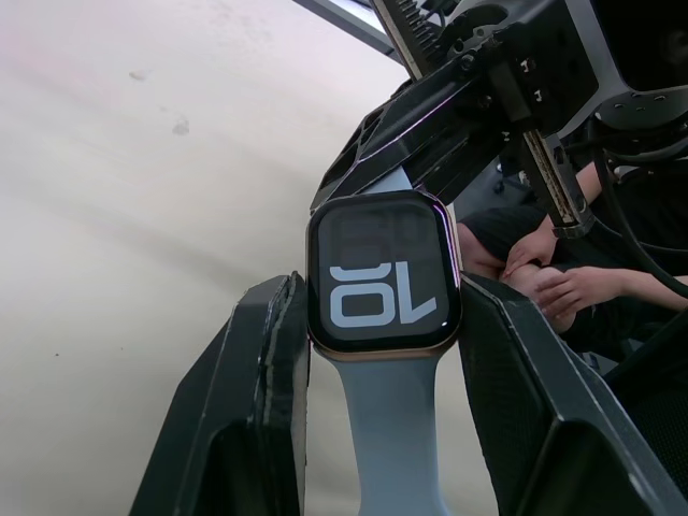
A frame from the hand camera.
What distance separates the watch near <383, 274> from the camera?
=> About 0.096 meters.
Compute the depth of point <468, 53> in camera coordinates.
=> About 0.130 meters.
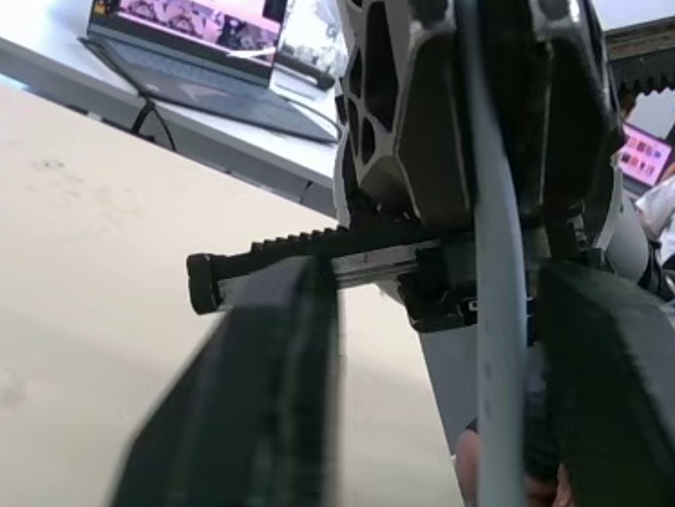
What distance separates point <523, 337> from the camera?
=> About 0.087 meters.
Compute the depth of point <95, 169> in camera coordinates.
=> About 0.500 meters.
